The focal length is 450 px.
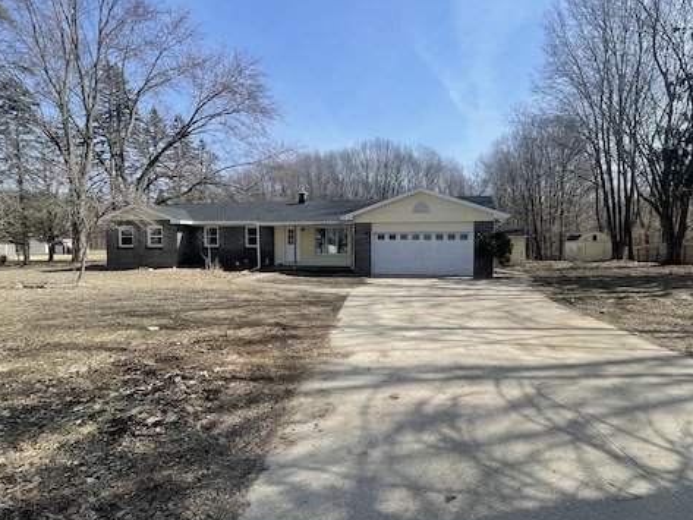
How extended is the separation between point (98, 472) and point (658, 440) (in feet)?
13.5

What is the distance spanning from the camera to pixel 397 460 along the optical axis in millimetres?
3227

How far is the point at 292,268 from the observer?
75.3 ft

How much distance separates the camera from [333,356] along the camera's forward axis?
6222 mm

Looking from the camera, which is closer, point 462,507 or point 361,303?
point 462,507

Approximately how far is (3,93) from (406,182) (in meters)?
42.6

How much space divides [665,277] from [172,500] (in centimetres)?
1892

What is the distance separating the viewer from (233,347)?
21.6ft

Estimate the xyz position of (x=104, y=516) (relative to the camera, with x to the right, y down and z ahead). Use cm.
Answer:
(-133, 143, 268)

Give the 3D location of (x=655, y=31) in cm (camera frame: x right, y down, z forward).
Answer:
(1675, -1236, 2247)

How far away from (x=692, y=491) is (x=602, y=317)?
7075mm

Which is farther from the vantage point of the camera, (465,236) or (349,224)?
(349,224)

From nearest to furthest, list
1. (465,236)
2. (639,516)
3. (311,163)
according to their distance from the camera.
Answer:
1. (639,516)
2. (465,236)
3. (311,163)

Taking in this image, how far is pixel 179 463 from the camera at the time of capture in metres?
3.29

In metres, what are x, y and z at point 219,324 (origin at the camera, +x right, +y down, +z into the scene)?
(-2.23, 1.15, 8.32)

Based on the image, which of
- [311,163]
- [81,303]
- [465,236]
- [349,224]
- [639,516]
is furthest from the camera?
[311,163]

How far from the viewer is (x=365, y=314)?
9.63 metres

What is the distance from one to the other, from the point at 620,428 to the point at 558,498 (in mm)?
1394

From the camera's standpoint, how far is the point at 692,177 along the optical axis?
776 inches

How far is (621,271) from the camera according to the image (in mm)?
20001

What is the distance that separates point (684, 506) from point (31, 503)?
12.6ft

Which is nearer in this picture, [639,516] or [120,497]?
[639,516]

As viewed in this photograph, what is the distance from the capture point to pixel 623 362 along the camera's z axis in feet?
18.0
